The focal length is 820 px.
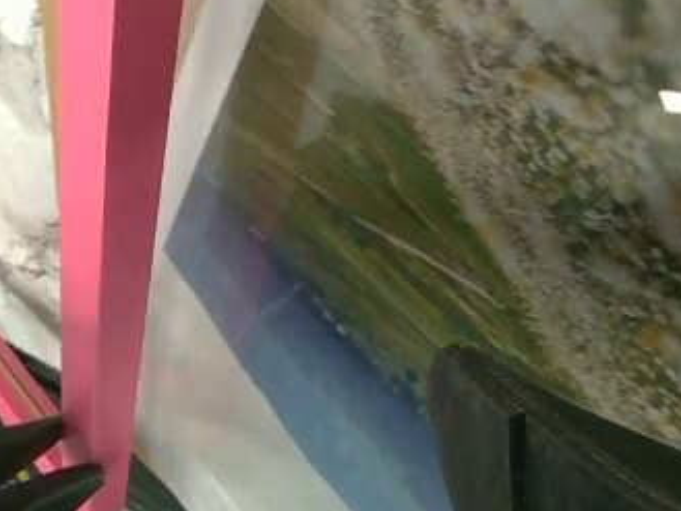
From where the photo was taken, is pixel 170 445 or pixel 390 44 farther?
pixel 170 445

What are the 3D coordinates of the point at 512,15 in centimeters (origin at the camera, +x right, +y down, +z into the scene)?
(3.1, -4.4, 15.3)

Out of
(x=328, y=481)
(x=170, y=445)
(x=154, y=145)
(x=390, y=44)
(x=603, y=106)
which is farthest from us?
(x=170, y=445)

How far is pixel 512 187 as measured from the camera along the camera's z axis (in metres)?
0.171

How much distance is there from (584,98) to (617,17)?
0.62 inches

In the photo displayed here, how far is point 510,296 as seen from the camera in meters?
0.185

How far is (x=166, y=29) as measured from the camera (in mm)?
172

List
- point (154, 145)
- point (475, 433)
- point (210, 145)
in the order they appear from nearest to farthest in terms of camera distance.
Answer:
1. point (475, 433)
2. point (154, 145)
3. point (210, 145)

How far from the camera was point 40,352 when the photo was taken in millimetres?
437

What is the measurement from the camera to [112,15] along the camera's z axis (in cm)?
16.1

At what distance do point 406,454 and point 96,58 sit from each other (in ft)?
0.456

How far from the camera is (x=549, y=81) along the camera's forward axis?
155 mm

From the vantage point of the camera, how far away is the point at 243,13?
19.7 cm

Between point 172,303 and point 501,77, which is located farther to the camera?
point 172,303

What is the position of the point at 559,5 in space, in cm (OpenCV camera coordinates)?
(3.8, -4.3, 14.6)

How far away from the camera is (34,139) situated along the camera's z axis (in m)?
0.319

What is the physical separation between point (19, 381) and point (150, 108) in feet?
0.867

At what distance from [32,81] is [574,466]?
266 millimetres

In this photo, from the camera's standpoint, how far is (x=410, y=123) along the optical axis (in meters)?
0.180

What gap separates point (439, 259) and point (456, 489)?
68 millimetres

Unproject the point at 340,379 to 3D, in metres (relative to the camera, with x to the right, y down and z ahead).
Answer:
(-0.001, 0.036, 0.241)

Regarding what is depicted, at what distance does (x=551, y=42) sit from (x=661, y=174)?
0.030 metres

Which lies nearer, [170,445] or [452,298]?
[452,298]
